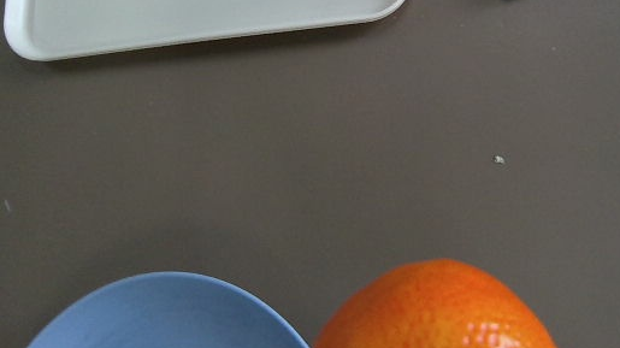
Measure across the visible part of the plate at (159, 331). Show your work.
Physical span ≈ 15.1 cm
Edge pixels: (41, 332), (295, 332)
Apparent span = 295 - 41 = 254 px
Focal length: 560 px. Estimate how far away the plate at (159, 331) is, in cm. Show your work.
Distance from the camera = focal length * physical span / apparent span = 560 * 15.1 / 254 = 33.3 cm
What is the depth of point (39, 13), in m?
0.424
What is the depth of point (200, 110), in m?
0.389
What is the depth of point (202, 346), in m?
0.354
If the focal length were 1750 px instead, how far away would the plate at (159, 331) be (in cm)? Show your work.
Distance from the camera = focal length * physical span / apparent span = 1750 * 15.1 / 254 = 104.0 cm
